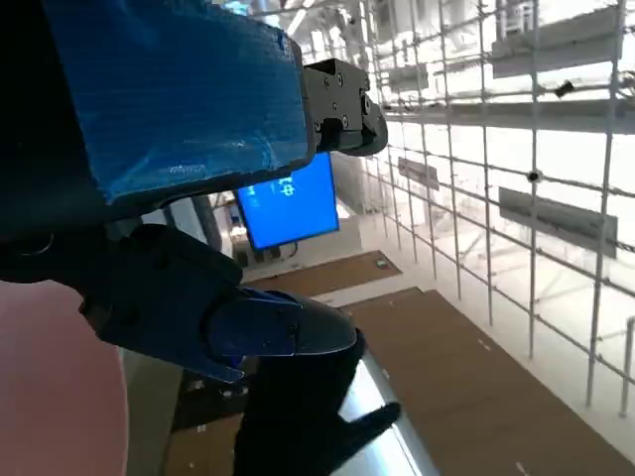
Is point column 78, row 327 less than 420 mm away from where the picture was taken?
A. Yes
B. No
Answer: A. Yes
